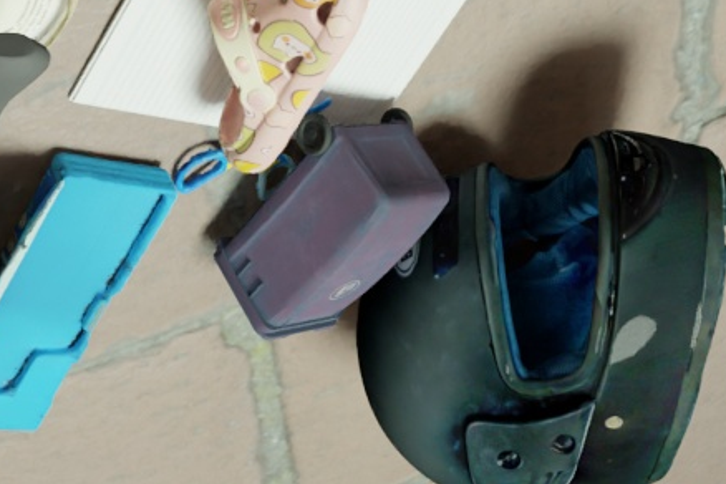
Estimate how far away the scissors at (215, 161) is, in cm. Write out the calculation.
Opposite edges: (169, 173), (321, 116)
Physical size across the line of sight ≈ 11.3 cm
Size in the image = sqrt((321 - 169)^2 + (173 - 116)^2) = 162 px
Focal length ≈ 1520 px
Distance = focal length * physical size / size in the image = 1520 * 11.3 / 162 = 106.0 cm
